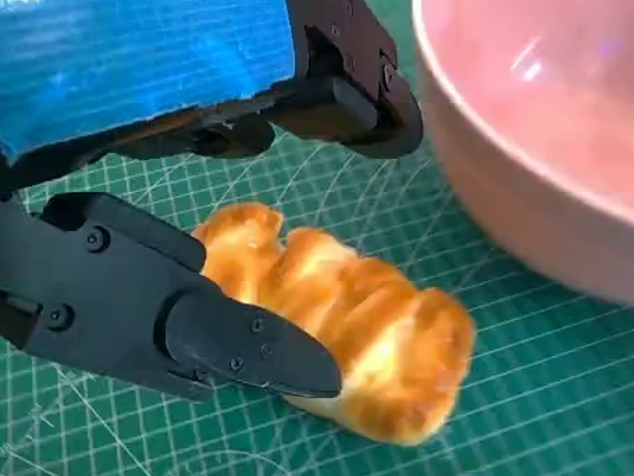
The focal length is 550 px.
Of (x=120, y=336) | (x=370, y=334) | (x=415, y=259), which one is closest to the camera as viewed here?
(x=120, y=336)

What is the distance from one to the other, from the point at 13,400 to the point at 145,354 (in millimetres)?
151

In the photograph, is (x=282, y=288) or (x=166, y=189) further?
(x=166, y=189)

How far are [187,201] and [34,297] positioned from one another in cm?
18.6

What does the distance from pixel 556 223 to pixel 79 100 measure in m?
0.138

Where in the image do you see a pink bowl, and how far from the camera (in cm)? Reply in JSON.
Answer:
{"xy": [588, 112], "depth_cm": 27.6}

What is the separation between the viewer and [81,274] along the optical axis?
0.085 metres

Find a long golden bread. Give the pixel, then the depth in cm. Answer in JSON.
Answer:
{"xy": [381, 322], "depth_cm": 18.1}

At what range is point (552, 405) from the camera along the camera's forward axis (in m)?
0.210

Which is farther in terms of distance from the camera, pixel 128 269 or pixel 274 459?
pixel 274 459

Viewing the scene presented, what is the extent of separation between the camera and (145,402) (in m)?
0.208

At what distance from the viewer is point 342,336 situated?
17.9cm

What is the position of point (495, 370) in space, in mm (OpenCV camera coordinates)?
(71, 53, 217)

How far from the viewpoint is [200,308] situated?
0.100 meters

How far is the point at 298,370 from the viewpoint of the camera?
12.9cm

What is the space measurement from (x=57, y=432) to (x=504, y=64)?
253 mm

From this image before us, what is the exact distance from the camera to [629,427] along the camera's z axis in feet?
0.674

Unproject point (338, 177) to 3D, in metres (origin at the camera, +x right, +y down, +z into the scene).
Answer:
(0.011, -0.030, 0.270)

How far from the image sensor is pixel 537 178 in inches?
5.82
